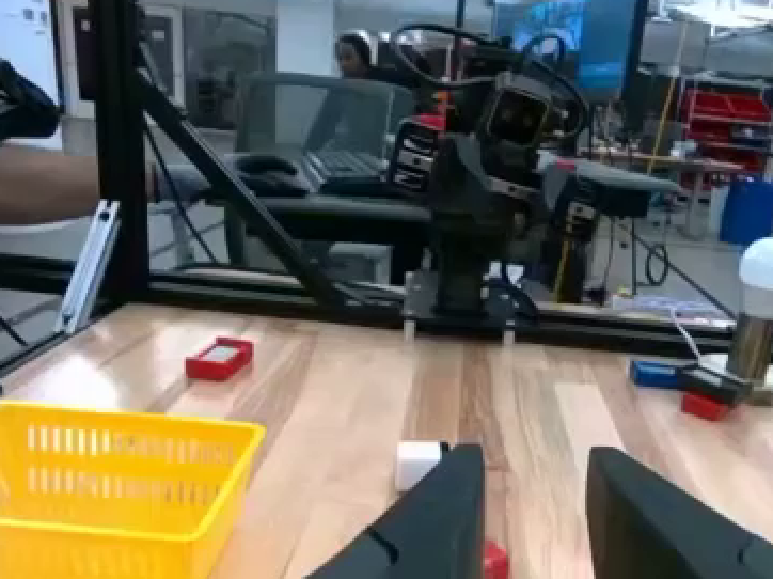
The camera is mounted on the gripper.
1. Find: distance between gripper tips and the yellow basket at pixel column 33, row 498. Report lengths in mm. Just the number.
391
